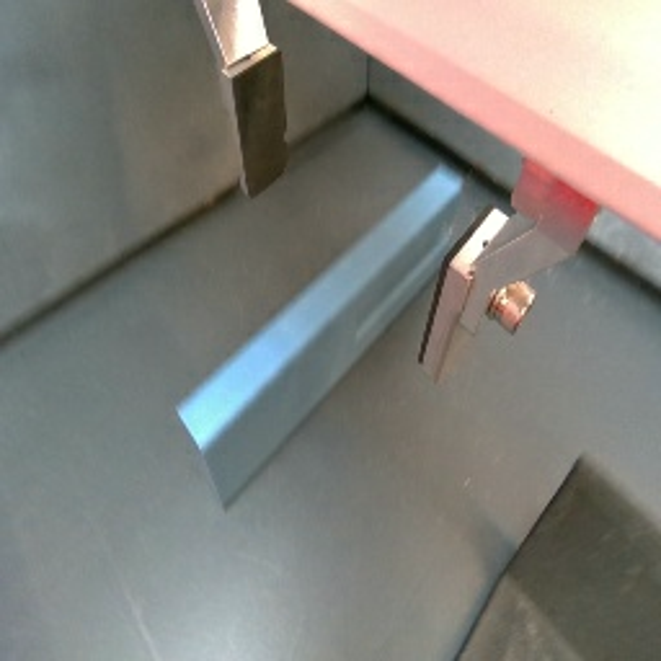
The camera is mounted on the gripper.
> If I'm looking through this camera, how far away is point x=132, y=24? Give it in cm. Roughly is fine.
approximately 21 cm
> If I'm looking through this camera, how far away is point x=246, y=109? Give it in cm. Roughly is fine.
approximately 15 cm
> If I'm looking through this camera, how far away is point x=631, y=269? Give it in cm. Roughly is fine.
approximately 21 cm
> If I'm looking through this camera, how far away is point x=138, y=215? Give it in cm. Roughly is fine.
approximately 22 cm
> If I'm looking through this camera, how far away is point x=548, y=251? Give it in cm. Roughly is fine.
approximately 9 cm
> If I'm looking through this camera, how far away is point x=618, y=628? Give it in cm. Roughly is fine.
approximately 12 cm
> How far apart are point x=132, y=24 and point x=138, y=215 in real space, point to point? Give it in cm. Roughly is fine.
approximately 8 cm
